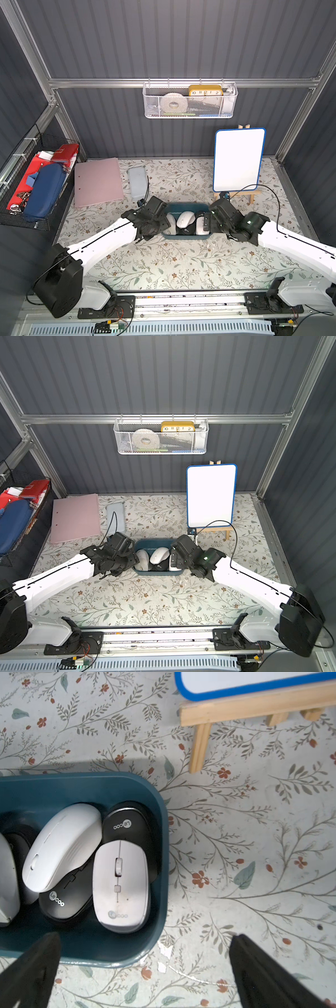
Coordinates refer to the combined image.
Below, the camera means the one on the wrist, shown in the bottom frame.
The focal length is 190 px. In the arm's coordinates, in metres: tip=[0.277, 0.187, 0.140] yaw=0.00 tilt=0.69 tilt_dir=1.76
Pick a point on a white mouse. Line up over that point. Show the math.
White mouse: pixel (63, 847)
Where the gripper would land: (159, 918)
Gap right in the picture ≈ -0.100 m
Gap up in the picture ≈ 0.060 m
Picture right, in the arm's axes = (cos(yaw), sin(yaw)) = (cos(0.00), sin(0.00)) = (1.000, 0.000)
Picture up, in the arm's axes = (-sin(yaw), cos(yaw)) = (0.000, 1.000)
Move = gap right × picture right + gap up × picture up = -0.100 × (1.000, 0.000) + 0.060 × (0.000, 1.000) = (-0.100, 0.060) m
Target = tip + move = (0.277, 0.187) + (-0.100, 0.060) = (0.177, 0.247) m
Length of the move = √((-0.100)² + 0.060²) = 0.117 m
Lined up already (within 0.02 m)? 0.117 ≥ 0.02, so no
